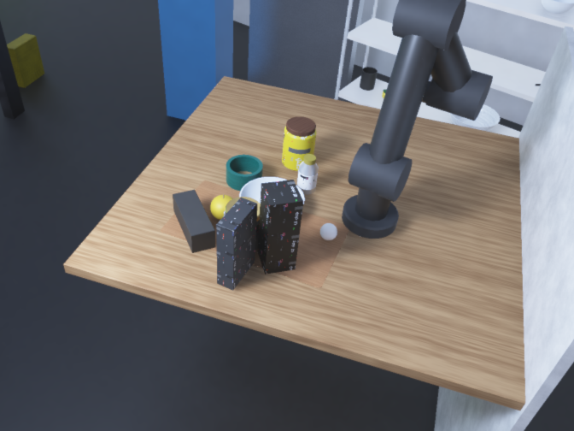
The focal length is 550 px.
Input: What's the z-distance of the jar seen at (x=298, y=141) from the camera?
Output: 4.7 ft
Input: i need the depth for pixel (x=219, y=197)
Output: 4.2 ft
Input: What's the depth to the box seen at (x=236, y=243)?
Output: 3.5 ft
